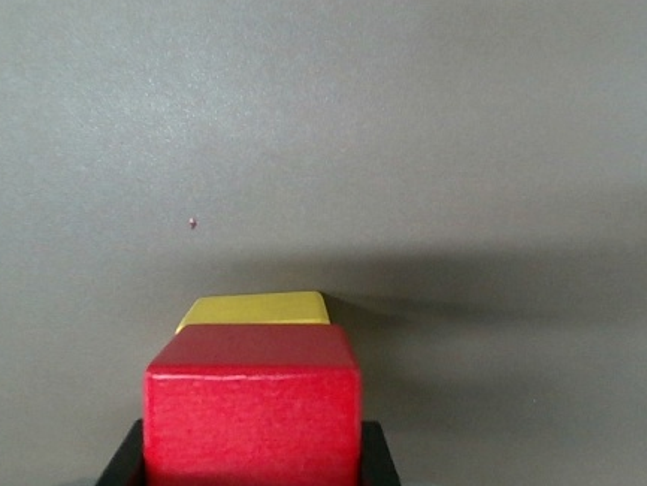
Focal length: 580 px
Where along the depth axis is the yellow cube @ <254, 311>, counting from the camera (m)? That's 0.197 meters.
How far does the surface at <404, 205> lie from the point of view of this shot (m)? The depth is 0.225 meters.
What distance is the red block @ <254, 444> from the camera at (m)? Roughly 0.134 meters from the viewpoint.
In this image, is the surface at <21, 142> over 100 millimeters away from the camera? yes
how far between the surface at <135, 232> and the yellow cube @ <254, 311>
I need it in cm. ~6.0 centimeters
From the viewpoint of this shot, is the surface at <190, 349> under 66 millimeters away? no
